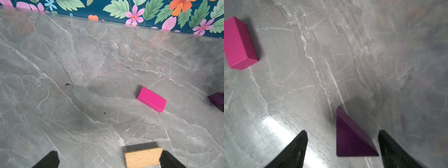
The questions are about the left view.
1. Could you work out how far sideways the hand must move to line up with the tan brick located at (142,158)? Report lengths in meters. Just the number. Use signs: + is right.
+0.056
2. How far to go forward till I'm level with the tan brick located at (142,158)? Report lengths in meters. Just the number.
0.061
